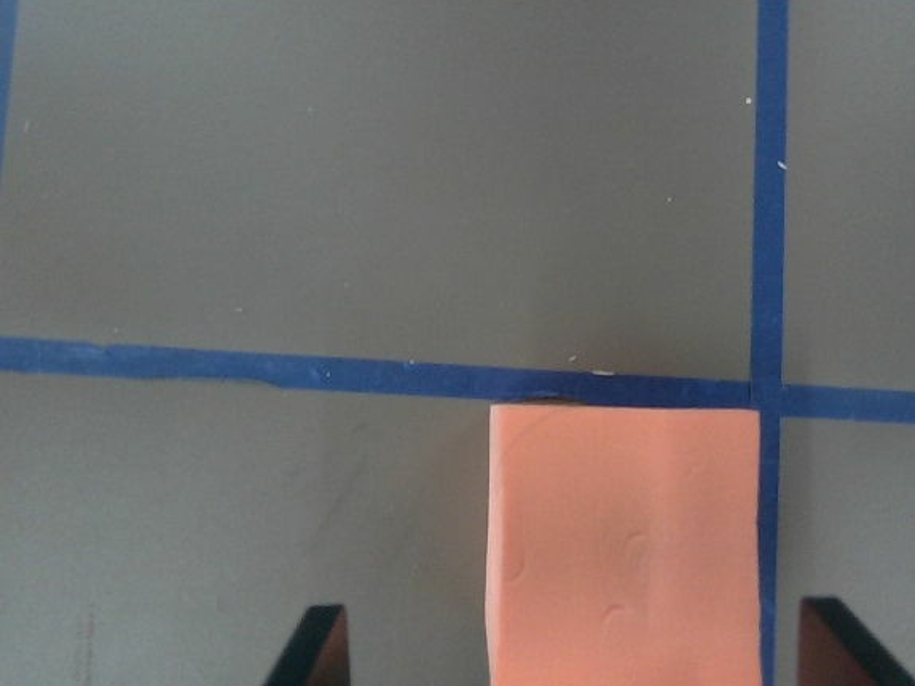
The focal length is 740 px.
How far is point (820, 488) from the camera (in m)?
0.220
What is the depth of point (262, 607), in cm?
20.9
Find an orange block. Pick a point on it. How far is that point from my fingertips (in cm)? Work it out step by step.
Where the fingertips would meet: pixel (568, 618), depth ≈ 16.0 cm
Orange block: pixel (622, 576), depth ≈ 16.0 cm
Forward = object depth − fingertip depth = 16.0 − 16.0 = 0.0 cm
Right of the fingertips ≈ 1.2 cm
Down from the fingertips ≈ -0.9 cm
Straight-line distance = √(forward² + right² + down²) = √(0.0² + 1.2² + (-0.9)²) = 1.5 cm
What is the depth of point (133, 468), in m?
0.210
